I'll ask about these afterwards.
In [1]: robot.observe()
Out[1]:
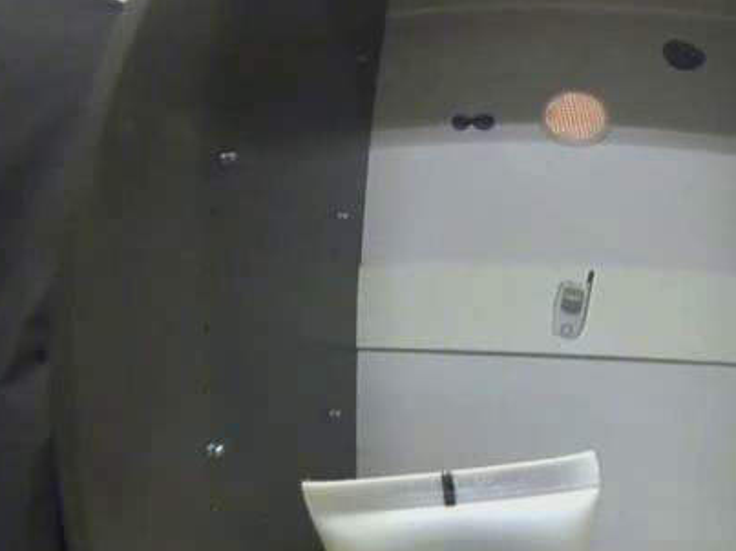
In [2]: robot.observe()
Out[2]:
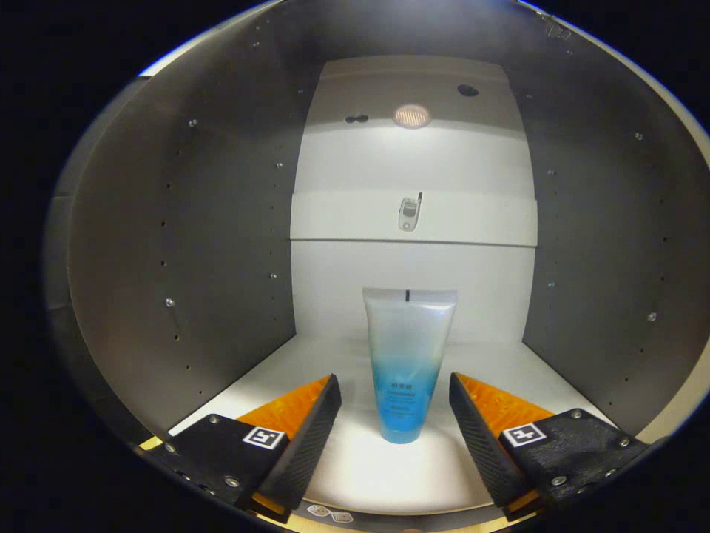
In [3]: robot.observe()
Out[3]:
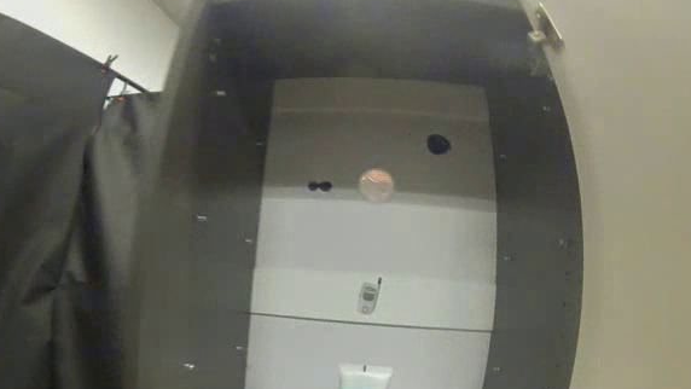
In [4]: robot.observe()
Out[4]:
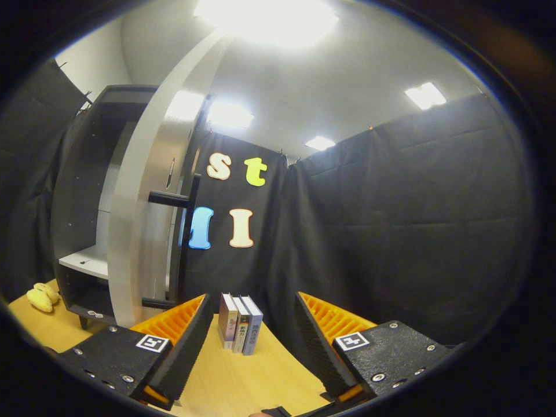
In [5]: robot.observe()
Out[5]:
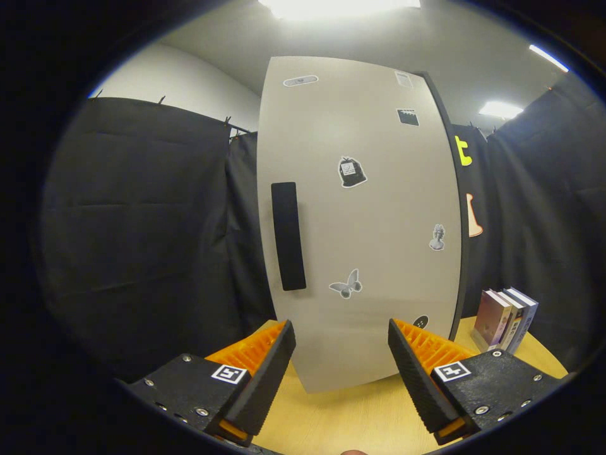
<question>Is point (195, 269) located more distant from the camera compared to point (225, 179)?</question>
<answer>no</answer>
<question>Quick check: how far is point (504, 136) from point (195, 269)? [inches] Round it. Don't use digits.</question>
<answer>seventy-eight inches</answer>
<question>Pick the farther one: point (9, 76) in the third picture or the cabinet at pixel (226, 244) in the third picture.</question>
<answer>point (9, 76) in the third picture</answer>
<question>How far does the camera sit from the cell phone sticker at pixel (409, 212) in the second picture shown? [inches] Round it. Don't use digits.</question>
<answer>eleven inches</answer>
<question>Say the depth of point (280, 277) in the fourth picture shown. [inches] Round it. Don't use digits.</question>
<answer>forty-five inches</answer>
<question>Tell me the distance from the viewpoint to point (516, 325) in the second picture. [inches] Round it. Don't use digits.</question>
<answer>eleven inches</answer>
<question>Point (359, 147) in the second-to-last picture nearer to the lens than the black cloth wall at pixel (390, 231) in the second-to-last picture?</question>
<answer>no</answer>
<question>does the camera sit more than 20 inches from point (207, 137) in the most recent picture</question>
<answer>yes</answer>
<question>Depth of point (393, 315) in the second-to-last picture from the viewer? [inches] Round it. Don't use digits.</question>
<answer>twenty inches</answer>
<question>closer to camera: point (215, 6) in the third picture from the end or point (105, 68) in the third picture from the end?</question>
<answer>point (215, 6) in the third picture from the end</answer>
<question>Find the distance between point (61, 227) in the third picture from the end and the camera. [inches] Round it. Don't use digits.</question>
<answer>thirty-three inches</answer>
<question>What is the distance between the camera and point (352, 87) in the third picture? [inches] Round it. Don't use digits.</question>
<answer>twenty-five inches</answer>
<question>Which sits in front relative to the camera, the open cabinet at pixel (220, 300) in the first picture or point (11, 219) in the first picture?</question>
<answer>the open cabinet at pixel (220, 300) in the first picture</answer>
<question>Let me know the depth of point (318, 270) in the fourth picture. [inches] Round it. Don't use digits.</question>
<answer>thirty-seven inches</answer>
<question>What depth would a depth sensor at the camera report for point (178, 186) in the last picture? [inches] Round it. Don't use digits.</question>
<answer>thirty-six inches</answer>
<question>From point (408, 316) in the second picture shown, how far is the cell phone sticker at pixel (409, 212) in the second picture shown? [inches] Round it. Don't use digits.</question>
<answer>eight inches</answer>
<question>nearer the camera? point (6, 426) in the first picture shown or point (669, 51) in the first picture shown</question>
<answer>point (669, 51) in the first picture shown</answer>
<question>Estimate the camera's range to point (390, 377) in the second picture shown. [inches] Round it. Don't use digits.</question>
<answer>four inches</answer>
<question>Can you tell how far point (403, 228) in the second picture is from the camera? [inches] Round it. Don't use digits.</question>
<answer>eleven inches</answer>
